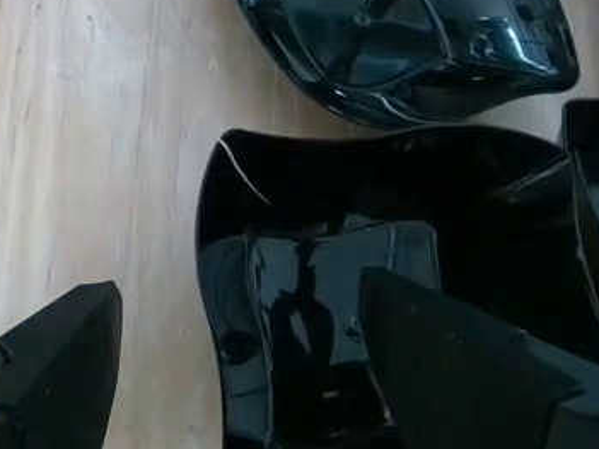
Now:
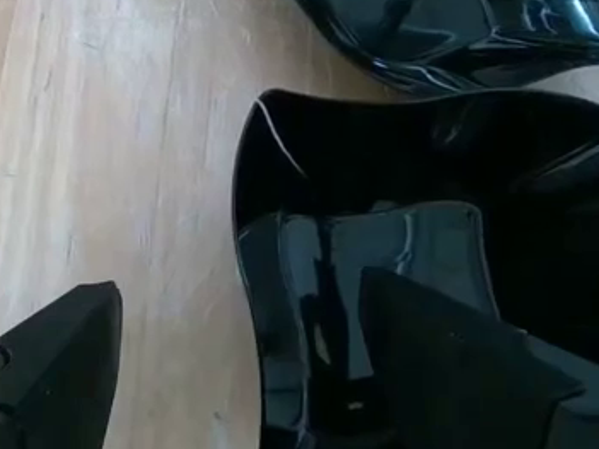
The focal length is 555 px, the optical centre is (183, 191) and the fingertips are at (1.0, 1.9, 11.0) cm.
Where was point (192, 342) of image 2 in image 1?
[167, 361]
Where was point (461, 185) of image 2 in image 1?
[418, 208]
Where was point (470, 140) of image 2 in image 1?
[426, 169]
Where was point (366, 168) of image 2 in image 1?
[324, 200]
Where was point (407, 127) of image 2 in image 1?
[366, 159]
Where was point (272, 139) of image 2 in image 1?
[235, 173]
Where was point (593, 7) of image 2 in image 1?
[533, 48]
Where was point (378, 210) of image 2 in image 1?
[344, 231]
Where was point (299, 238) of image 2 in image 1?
[265, 261]
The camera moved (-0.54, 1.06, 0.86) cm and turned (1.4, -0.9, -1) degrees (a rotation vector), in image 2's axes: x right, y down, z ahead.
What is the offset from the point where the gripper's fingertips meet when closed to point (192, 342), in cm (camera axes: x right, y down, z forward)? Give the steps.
Same point in image 1: (167, 361)
Lens distortion: small
Corrected for the turn = (167, 361) rotated by (-1.4, 0.9, 1) degrees = (173, 376)
Parallax in y = 376 - 342 = 34 px
Pixels from centre = 376 - 191 = 185 px
Depth = (focal length * move down - pixels from centre * move ahead) / parallax = (555 * 1.06 - 185 * 0.86) / 34 = (588.3 - 159.1) / 34 = 429.2 / 34 = 12.6 cm
Right of the camera = (x - centre x) * depth / focal length = (192 - 183) * 12.6 / 555 = 0.2 cm
Down from the camera = (y - centre y) * depth / focal length = (342 - 191) * 12.6 / 555 = 3.4 cm
Offset = (right, down, depth) - fingertips = (0.2, 3.4, 12.6) - (1.0, 1.9, 11.0) = (-0.8, 1.5, 1.6) cm
Between the fingers? no
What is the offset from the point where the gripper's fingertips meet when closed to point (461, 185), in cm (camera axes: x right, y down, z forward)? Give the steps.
Same point in image 1: (418, 208)
Lens distortion: small
Corrected for the turn = (418, 208) rotated by (-1.4, 0.9, 1) degrees = (428, 226)
Parallax in y = 226 - 185 = 41 px
Pixels from centre = 226 - 191 = 35 px
Depth = (focal length * move down - pixels from centre * move ahead) / parallax = (555 * 1.06 - 35 * 0.86) / 41 = (588.3 - 30.1) / 41 = 558.2 / 41 = 13.6 cm
Right of the camera = (x - centre x) * depth / focal length = (461 - 183) * 13.6 / 555 = 6.8 cm
Down from the camera = (y - centre y) * depth / focal length = (185 - 191) * 13.6 / 555 = -0.1 cm
Offset = (right, down, depth) - fingertips = (6.8, -0.1, 13.6) - (1.0, 1.9, 11.0) = (5.8, -2.0, 2.6) cm
Between the fingers? no
